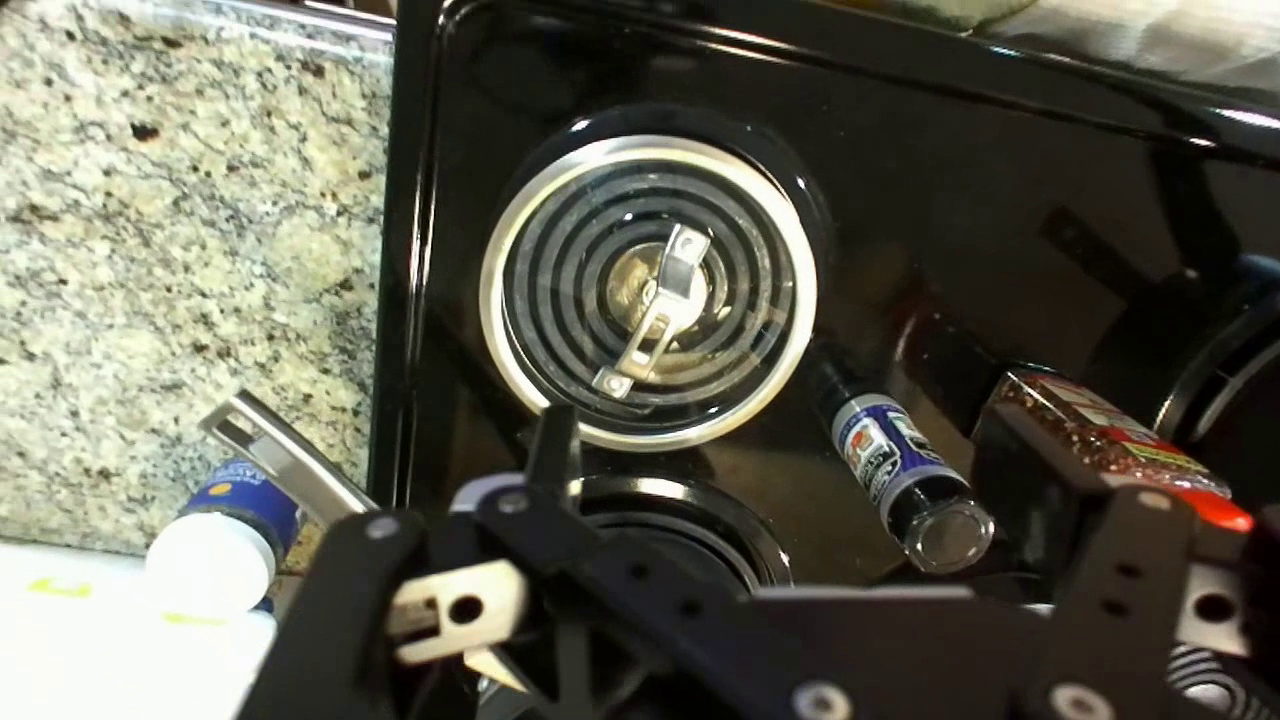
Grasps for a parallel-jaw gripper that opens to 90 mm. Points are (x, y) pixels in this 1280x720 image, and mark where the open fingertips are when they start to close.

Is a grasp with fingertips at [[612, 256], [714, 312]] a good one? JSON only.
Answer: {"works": true}

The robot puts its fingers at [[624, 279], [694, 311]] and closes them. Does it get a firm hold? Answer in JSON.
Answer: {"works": true}

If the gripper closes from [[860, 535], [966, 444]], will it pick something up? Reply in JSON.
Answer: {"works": true}

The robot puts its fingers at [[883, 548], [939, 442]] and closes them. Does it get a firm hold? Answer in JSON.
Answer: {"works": true}

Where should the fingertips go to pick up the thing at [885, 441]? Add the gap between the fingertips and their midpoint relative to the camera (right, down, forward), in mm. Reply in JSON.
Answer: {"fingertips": [[866, 534], [977, 465]], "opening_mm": 65, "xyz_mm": [140, 71, 374]}

